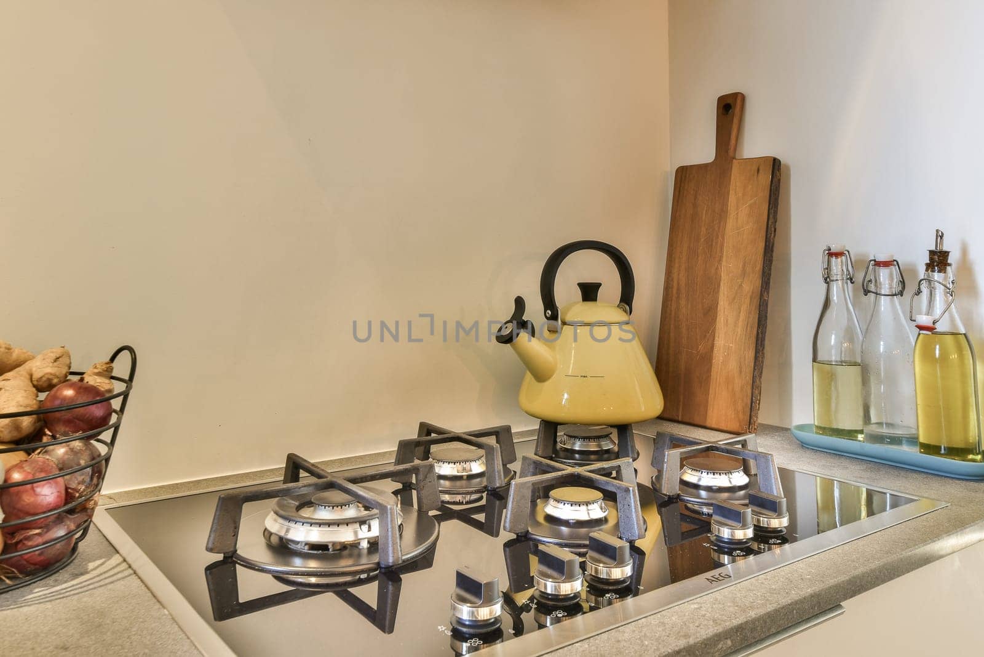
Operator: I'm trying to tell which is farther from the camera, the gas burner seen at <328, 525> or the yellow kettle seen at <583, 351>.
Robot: I'd go with the yellow kettle.
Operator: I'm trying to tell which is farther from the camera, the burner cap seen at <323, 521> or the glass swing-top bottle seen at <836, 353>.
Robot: I'd go with the glass swing-top bottle.
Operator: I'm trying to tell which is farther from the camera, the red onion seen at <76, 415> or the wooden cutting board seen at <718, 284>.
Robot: I'd go with the wooden cutting board.
